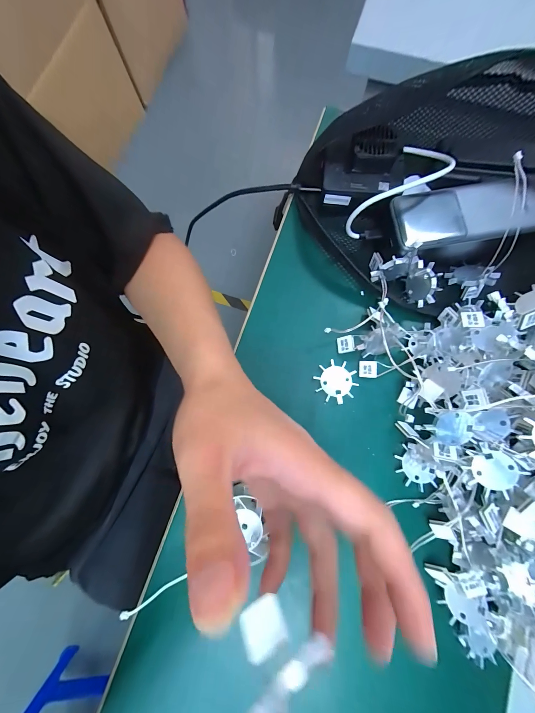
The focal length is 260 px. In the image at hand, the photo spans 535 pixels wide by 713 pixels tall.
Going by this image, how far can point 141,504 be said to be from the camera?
0.420 metres

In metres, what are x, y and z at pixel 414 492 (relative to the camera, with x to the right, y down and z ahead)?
(0.129, 0.119, 0.230)

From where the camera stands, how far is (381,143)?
25.1 cm

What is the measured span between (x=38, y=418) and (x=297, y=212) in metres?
0.320

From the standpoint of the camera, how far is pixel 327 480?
12.8cm

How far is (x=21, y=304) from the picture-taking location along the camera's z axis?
0.602 ft

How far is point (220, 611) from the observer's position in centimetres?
8.0

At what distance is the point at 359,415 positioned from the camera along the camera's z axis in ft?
0.811

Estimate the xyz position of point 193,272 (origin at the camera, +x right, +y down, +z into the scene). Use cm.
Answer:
(-7.5, -8.5, 26.9)

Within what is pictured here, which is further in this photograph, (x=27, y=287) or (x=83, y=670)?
(x=83, y=670)

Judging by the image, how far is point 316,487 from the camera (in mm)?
129

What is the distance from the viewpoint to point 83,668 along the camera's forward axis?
0.792 metres

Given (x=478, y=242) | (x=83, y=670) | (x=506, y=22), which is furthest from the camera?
(x=83, y=670)

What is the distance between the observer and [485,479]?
202 millimetres

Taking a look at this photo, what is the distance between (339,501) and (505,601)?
0.676 ft

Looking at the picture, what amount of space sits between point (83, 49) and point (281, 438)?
59.80 inches

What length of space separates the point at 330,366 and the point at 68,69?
1.555 meters

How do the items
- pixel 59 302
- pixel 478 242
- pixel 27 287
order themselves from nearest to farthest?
pixel 27 287, pixel 59 302, pixel 478 242

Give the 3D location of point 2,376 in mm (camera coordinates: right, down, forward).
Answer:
(-194, 14, 194)

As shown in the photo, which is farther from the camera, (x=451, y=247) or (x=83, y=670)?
(x=83, y=670)

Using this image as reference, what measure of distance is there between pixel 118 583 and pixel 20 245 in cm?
46.4

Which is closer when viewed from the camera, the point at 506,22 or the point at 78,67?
the point at 506,22

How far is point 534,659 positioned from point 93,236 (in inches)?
19.11
